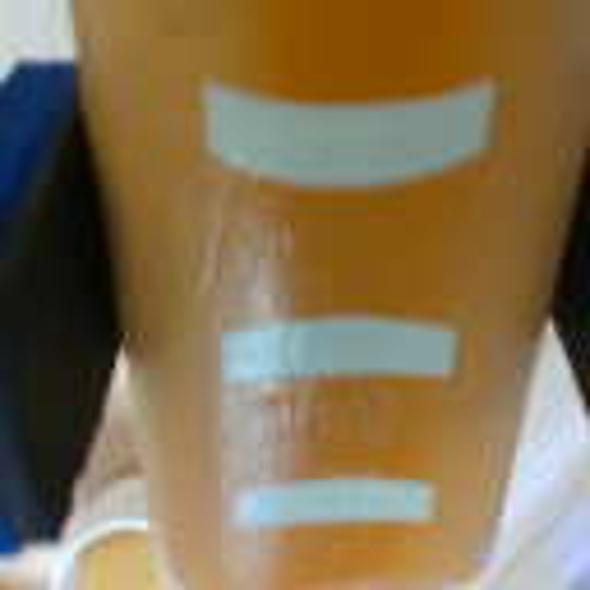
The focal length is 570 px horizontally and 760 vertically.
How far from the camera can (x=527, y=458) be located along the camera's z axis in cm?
39.4

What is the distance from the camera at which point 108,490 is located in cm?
37.1

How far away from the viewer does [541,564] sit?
1.422ft

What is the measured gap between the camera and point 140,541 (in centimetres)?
36.8

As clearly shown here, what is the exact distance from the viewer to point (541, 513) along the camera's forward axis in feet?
1.358

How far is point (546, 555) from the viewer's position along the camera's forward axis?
0.430 metres

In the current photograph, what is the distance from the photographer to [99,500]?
36.6 cm

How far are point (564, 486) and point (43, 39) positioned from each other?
38.9 cm

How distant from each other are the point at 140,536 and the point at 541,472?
273 mm

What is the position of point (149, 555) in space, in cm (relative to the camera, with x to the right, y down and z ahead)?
(-9.4, 12.7, 37.1)

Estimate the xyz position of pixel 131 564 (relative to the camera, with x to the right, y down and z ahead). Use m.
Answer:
(-0.106, 0.131, 0.371)

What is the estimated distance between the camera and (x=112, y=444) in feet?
1.237

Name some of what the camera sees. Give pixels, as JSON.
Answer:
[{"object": "bread", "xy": [324, 301]}]

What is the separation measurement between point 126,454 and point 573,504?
0.314m
